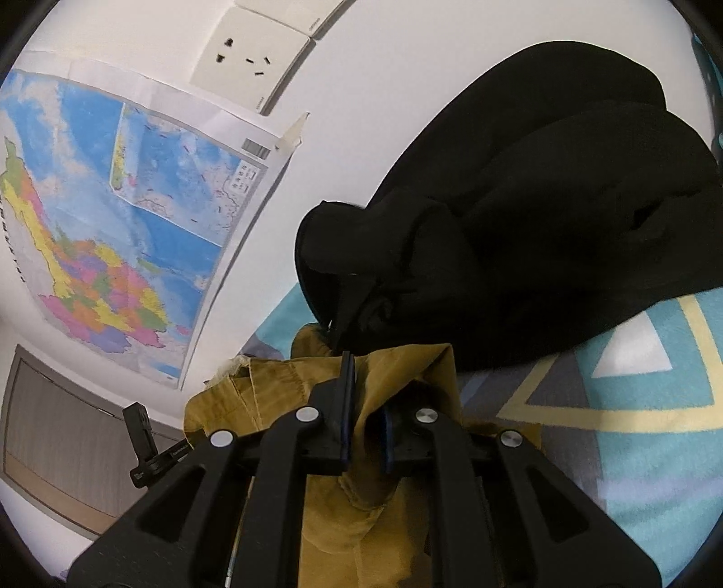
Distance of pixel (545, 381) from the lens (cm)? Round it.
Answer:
12 cm
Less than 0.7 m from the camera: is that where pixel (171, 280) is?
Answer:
Yes
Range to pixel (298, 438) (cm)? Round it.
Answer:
7 cm
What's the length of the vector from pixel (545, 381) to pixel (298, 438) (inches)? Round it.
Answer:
5 in
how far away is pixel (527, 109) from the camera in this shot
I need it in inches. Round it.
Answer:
5 in
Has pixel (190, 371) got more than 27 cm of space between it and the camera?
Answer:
Yes
